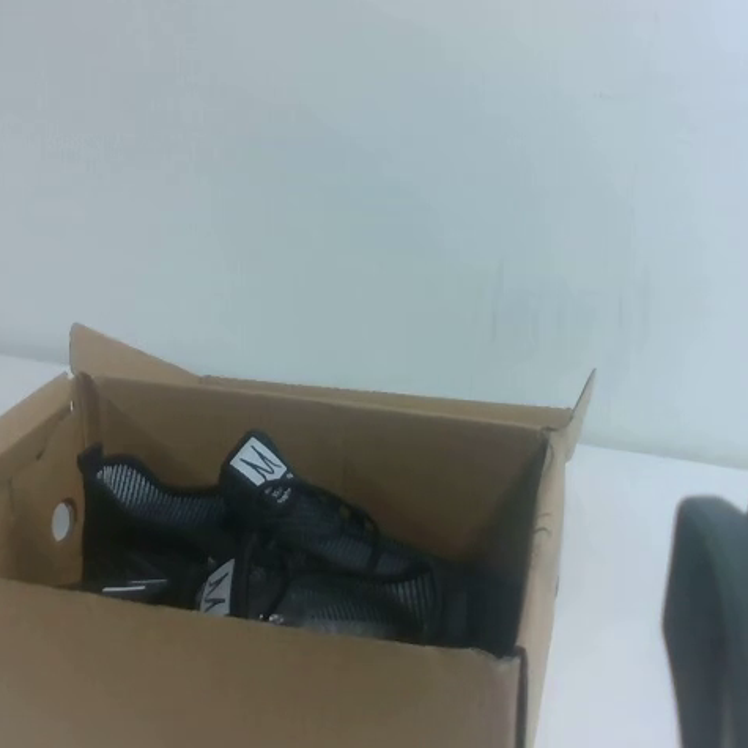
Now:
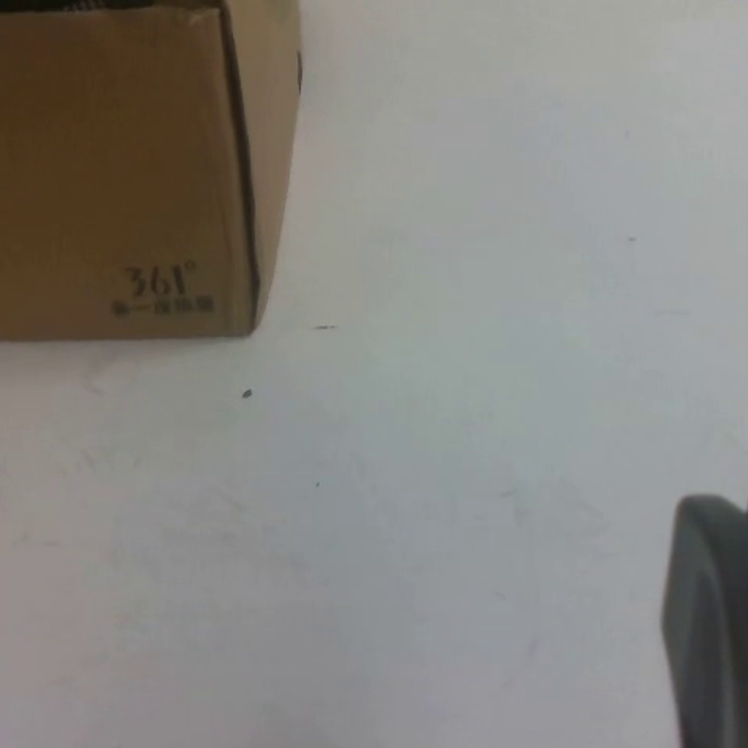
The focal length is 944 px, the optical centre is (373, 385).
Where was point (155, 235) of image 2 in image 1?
out of view
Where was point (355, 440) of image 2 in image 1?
out of view
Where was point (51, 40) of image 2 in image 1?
[394, 652]
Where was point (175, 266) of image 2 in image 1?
out of view
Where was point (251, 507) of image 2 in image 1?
out of view
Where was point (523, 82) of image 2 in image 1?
out of view
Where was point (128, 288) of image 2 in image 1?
out of view
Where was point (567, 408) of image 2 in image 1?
out of view
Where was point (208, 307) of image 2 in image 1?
out of view
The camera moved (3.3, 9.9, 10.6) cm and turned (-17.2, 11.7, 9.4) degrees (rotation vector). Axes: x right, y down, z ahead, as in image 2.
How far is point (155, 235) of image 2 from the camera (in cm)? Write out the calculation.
Match in image 1: out of view, so can't triangulate
Depth ≈ 33.3 cm
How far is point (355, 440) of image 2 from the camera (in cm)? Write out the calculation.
Match in image 1: out of view, so can't triangulate
Depth ≈ 31.7 cm
